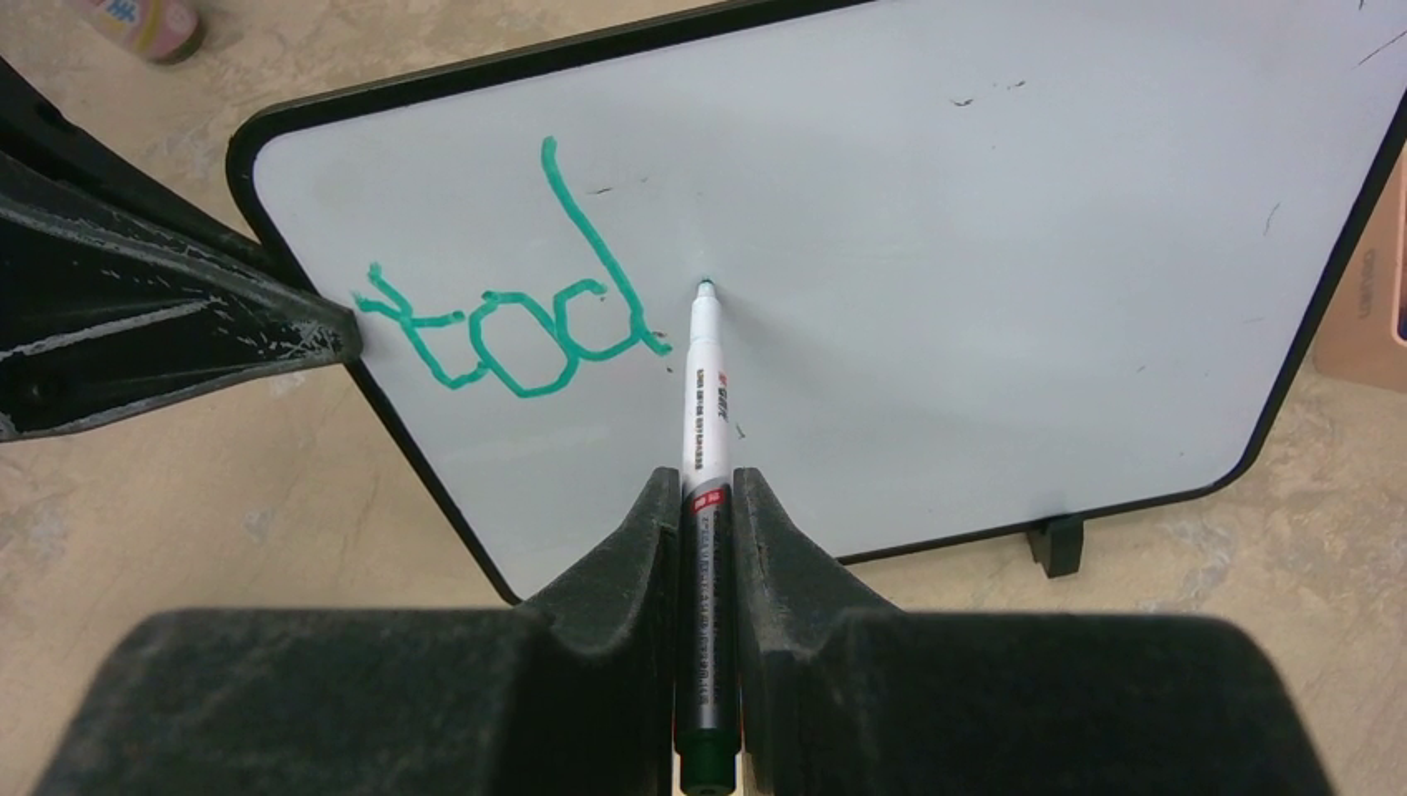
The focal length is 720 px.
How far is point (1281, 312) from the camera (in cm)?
22.5
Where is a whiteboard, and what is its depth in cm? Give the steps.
Pixel: (1004, 199)
Edges: (363, 333), (1350, 212)
Span in the image = sqrt((1350 - 363)^2 + (333 - 212)^2) = 994 px
Actual span ≈ 28.3 cm
Distance = focal length * actual span / span in the image = 720 * 28.3 / 994 = 20.5 cm
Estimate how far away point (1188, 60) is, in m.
0.172
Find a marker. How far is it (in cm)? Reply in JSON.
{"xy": [705, 684], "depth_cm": 9.9}
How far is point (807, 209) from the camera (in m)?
0.190
